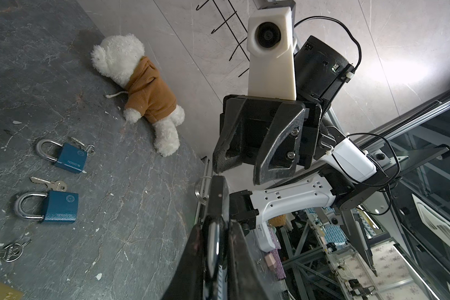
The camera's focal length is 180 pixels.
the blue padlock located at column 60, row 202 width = 0.034m
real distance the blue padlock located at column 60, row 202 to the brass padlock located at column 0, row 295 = 0.088m
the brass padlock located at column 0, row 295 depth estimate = 0.168m
